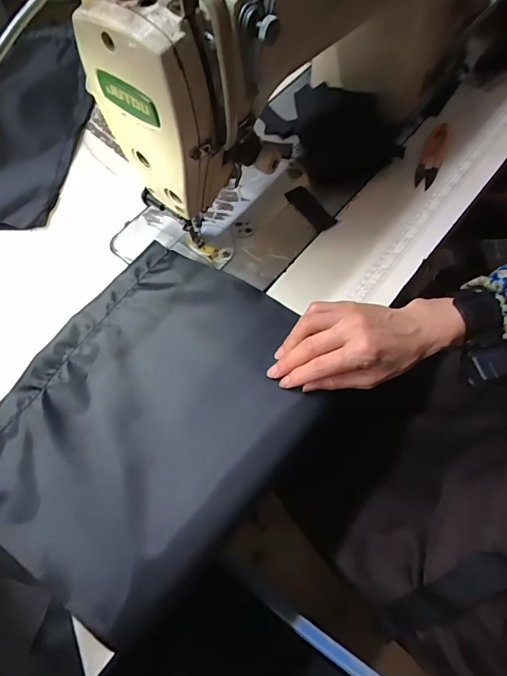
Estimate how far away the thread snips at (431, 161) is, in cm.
50.1
